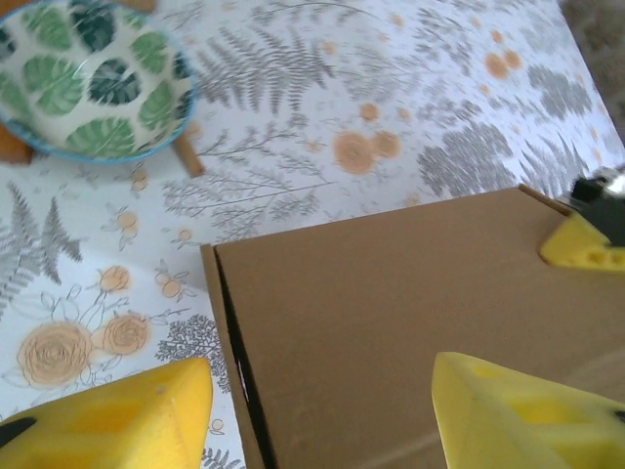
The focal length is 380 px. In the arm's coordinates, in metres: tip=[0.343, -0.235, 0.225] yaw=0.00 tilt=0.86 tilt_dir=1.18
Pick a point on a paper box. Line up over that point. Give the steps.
Paper box: at (337, 315)
Going straight down, the gripper lands at: (235, 371)
Error right in the image ≈ 0.058 m
Error up in the image ≈ 0.030 m
Image right, in the arm's axes = (cos(yaw), sin(yaw)) = (cos(0.00), sin(0.00)) = (1.000, 0.000)
Image up, in the arm's axes = (-sin(yaw), cos(yaw)) = (0.000, 1.000)
Move = error right × image right + error up × image up = 0.058 × (1.000, 0.000) + 0.030 × (0.000, 1.000) = (0.058, 0.030) m
New position = tip + move = (0.343, -0.235) + (0.058, 0.030) = (0.401, -0.205) m
Length of the move = √(0.058² + 0.030²) = 0.065 m
Lined up to begin with (within 0.02 m)? 0.065 ≥ 0.02, so no
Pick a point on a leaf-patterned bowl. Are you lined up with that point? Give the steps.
Leaf-patterned bowl: at (99, 85)
Going straight down, the gripper lands at: (235, 371)
Error right in the image ≈ -0.099 m
Error up in the image ≈ 0.206 m
Image right, in the arm's axes = (cos(yaw), sin(yaw)) = (cos(0.00), sin(0.00)) = (1.000, 0.000)
Image up, in the arm's axes = (-sin(yaw), cos(yaw)) = (0.000, 1.000)
Move = error right × image right + error up × image up = -0.099 × (1.000, 0.000) + 0.206 × (0.000, 1.000) = (-0.099, 0.206) m
New position = tip + move = (0.343, -0.235) + (-0.099, 0.206) = (0.244, -0.029) m
Length of the move = √((-0.099)² + 0.206²) = 0.229 m
Lined up (within 0.02 m)? 0.229 ≥ 0.02, so no
